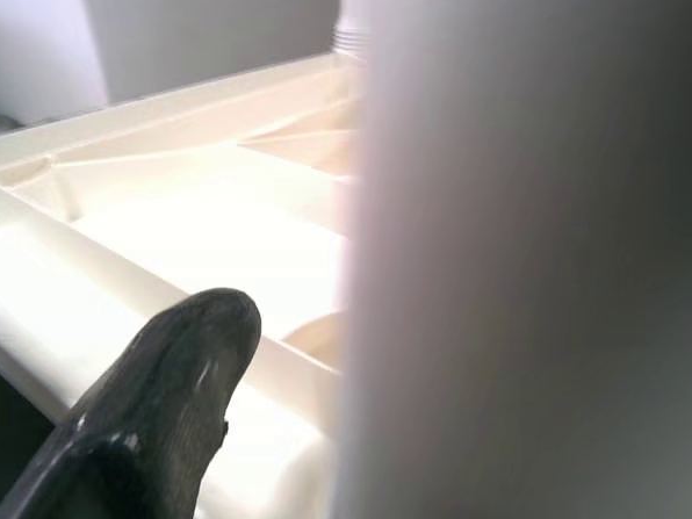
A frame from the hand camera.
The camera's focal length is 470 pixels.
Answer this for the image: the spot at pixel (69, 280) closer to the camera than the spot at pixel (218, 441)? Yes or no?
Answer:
no
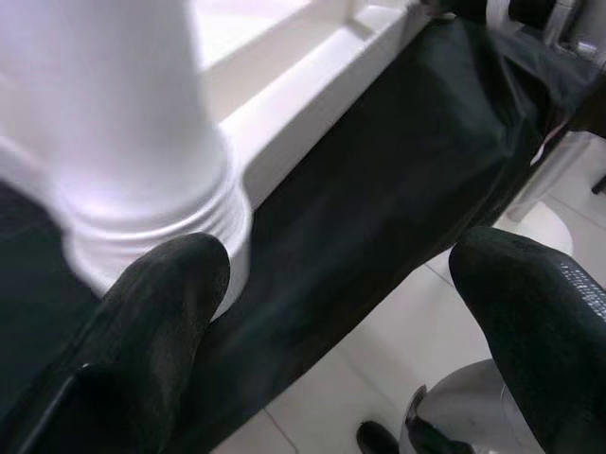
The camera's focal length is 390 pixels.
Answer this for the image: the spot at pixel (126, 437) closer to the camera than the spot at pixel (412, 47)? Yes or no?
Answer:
yes
